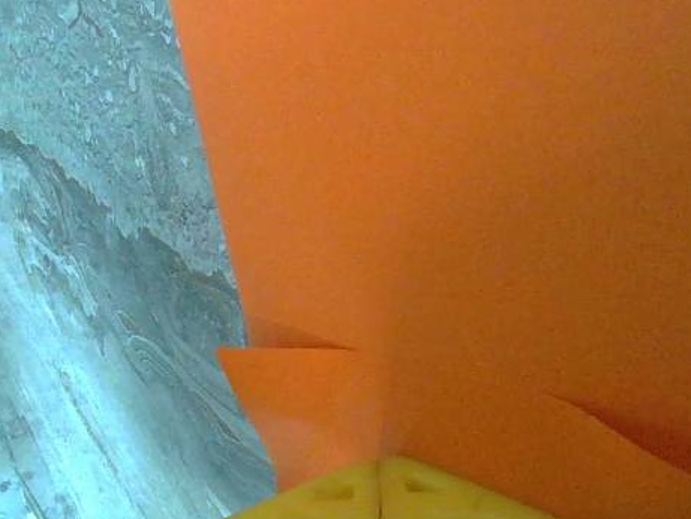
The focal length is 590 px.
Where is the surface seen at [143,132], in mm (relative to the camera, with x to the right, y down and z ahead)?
(-44, -28, 131)

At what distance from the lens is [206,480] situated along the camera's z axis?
0.16 m

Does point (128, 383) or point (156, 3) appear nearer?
point (156, 3)

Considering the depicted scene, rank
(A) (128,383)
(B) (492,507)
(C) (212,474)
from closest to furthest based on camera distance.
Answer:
1. (B) (492,507)
2. (C) (212,474)
3. (A) (128,383)

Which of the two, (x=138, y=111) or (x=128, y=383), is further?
(x=128, y=383)

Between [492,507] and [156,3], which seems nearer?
[492,507]

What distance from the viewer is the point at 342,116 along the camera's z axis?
0.08m

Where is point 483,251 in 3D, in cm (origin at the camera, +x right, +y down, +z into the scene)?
(1.6, -0.1, 6.8)

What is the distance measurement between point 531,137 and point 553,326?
21 millimetres

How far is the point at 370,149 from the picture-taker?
7.7 cm

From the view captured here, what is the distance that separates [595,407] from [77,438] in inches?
11.58

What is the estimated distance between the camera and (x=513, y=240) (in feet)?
0.21

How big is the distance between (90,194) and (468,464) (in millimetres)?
136

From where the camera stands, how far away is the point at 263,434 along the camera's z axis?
4.67 inches

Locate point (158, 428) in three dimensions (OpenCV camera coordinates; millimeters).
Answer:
(-58, 53, 185)

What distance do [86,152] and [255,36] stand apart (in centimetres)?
9.5

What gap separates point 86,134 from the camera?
0.16 metres

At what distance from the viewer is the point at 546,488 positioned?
0.226 ft

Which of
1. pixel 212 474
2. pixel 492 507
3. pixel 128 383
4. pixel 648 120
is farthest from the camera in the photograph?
pixel 128 383

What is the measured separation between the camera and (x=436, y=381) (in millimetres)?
80

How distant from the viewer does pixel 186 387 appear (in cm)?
15.5

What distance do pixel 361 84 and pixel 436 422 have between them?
4.7cm
